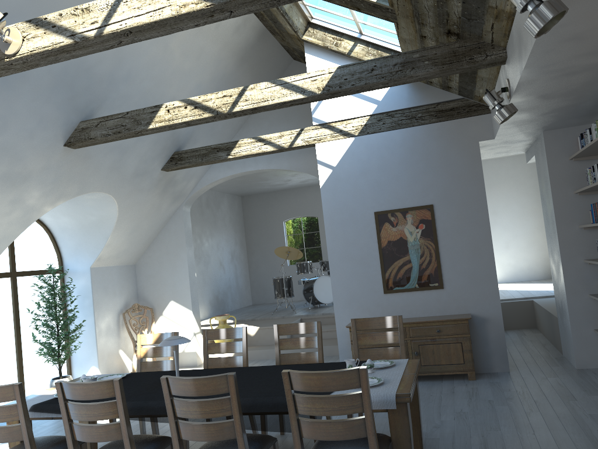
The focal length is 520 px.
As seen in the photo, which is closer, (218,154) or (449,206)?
(449,206)

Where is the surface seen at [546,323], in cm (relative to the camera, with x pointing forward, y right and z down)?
(765, 365, 145)

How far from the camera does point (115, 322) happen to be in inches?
329

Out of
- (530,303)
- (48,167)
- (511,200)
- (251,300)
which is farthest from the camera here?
(251,300)

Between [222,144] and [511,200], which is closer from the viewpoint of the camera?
[222,144]

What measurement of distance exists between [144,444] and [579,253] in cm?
507

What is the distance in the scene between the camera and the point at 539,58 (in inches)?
139

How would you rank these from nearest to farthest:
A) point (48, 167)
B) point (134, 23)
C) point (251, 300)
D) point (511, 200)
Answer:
1. point (134, 23)
2. point (48, 167)
3. point (511, 200)
4. point (251, 300)

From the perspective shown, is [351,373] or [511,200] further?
[511,200]

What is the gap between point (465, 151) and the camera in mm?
6345

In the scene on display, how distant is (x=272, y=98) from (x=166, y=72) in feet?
6.07

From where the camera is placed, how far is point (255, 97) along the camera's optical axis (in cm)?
503

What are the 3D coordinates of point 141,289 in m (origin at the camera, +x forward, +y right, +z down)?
(9.02, -2.75, 1.12)

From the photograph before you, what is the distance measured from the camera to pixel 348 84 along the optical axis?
477cm

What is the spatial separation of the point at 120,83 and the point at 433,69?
3336mm

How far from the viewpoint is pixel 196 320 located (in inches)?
348

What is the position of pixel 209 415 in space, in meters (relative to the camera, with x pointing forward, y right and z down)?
(2.92, -0.50, 1.08)

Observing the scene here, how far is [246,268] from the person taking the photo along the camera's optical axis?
45.4 feet

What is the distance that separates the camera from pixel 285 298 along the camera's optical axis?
1123 centimetres

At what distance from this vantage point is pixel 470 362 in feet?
19.5

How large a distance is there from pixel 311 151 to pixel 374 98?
1.78 m

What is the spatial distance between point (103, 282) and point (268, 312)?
4052 millimetres

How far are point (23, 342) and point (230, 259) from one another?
619 cm
